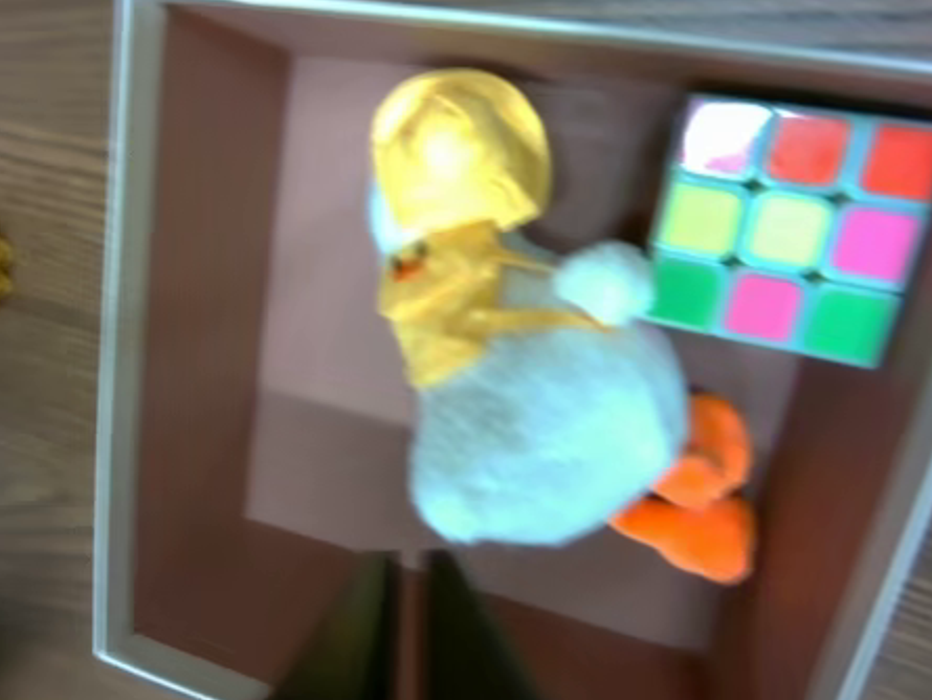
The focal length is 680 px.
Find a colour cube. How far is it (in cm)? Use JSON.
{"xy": [805, 185], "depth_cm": 15.6}
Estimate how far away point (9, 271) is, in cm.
29.8
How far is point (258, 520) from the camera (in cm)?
28.5
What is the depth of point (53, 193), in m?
0.283
